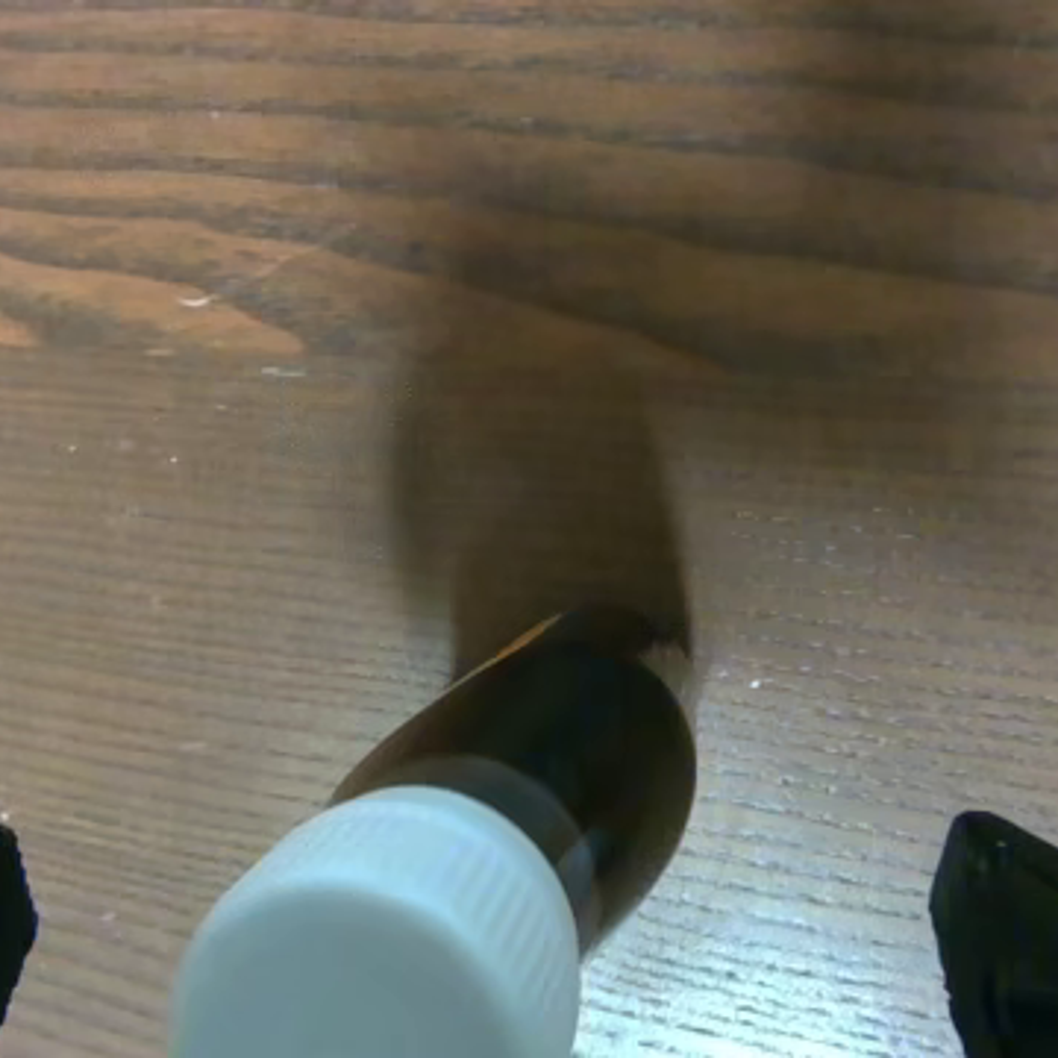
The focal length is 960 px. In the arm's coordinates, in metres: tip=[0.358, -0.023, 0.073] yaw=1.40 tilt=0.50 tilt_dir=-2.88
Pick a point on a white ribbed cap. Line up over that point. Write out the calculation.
White ribbed cap: pixel (389, 941)
Spot straight below the gripper: (447, 869)
Error right in the image ≈ -0.002 m
Error up in the image ≈ -0.001 m
Image right, in the arm's axes = (cos(yaw), sin(yaw)) = (cos(1.40), sin(1.40)) = (0.170, 0.985)
Image up, in the arm's axes = (-sin(yaw), cos(yaw)) = (-0.985, 0.170)
Move = error right × image right + error up × image up = -0.002 × (0.170, 0.985) + (-0.001) × (-0.985, 0.170) = (0.001, -0.002) m
New position = tip + move = (0.358, -0.023) + (0.001, -0.002) = (0.359, -0.025) m
Length of the move = √(0.001² + (-0.002)²) = 0.002 m
Lined up to begin with (within 0.02 m)? 0.002 < 0.02, so yes
